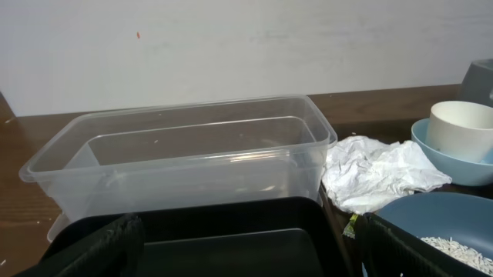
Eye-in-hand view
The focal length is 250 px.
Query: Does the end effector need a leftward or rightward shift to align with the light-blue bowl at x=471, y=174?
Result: right
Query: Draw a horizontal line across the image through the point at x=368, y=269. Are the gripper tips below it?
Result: no
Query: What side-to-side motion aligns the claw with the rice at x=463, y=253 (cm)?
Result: 20.8 cm right
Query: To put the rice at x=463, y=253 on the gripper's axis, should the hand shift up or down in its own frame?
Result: down
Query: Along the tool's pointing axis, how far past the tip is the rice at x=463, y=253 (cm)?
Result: 9.6 cm
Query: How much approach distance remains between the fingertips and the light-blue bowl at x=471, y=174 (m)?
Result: 0.178 m
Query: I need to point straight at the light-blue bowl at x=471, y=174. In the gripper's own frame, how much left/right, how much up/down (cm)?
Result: 26.9 cm right / 9.7 cm down
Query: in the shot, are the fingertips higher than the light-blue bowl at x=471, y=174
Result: no
